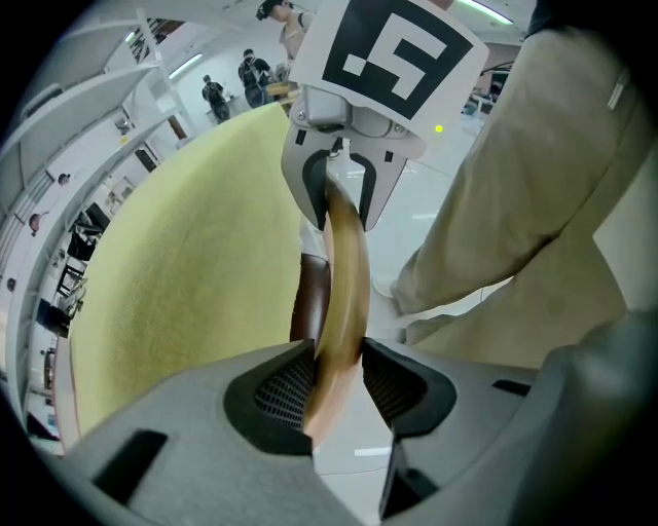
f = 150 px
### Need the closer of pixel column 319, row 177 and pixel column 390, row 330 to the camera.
Pixel column 319, row 177.

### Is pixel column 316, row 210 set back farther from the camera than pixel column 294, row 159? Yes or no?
Yes.

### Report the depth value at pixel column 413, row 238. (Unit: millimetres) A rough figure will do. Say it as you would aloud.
Nine hundred forty-three millimetres.

